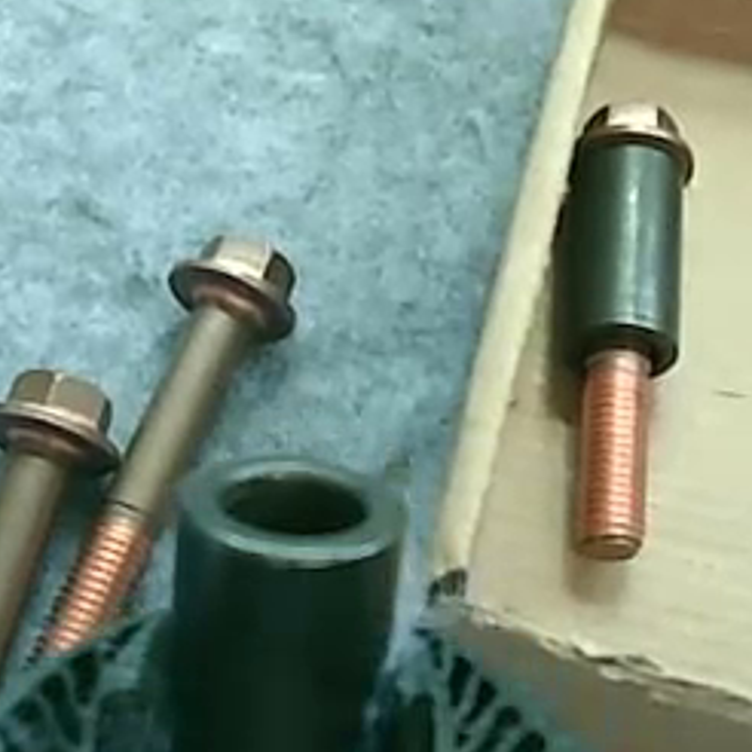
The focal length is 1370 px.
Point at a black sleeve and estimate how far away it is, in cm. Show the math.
Position in the image: (285, 646)
Edge pixels: (151, 673), (372, 704)
Apparent span = sqrt((372 - 151)^2 + (704 - 673)^2) = 223 px
Real span: about 1.9 cm
Distance = focal length * real span / apparent span = 1370 * 1.9 / 223 = 11.7 cm
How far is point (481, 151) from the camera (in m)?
0.24
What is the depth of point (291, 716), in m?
0.11
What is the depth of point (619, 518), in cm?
19.6
